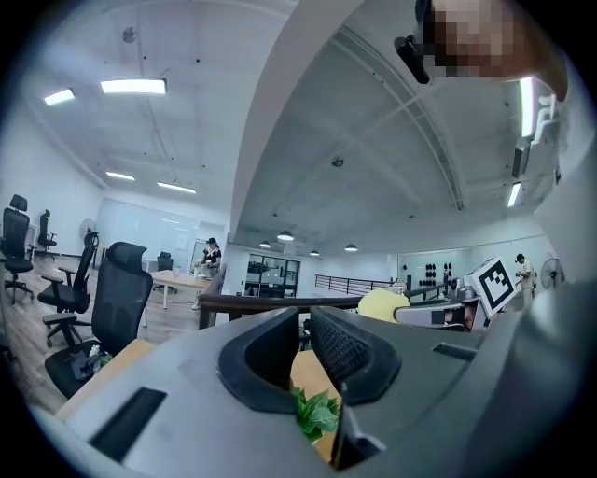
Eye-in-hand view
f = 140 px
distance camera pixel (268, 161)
295.8cm.

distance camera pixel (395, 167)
262.6cm.

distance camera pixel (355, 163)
276.9cm.

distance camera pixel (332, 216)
545.9cm.

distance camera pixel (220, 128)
221.9cm.

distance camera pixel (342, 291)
675.4cm.

